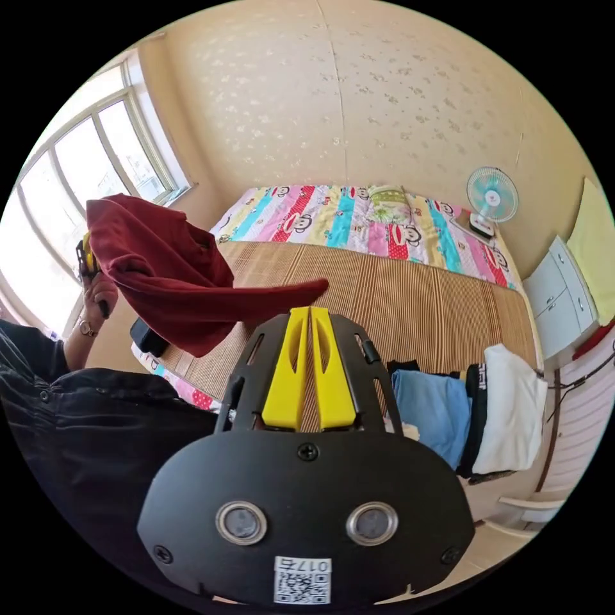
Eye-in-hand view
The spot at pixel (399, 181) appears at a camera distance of 1148 millimetres.
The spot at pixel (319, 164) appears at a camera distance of 1274 millimetres.
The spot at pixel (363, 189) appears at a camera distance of 1306 millimetres.
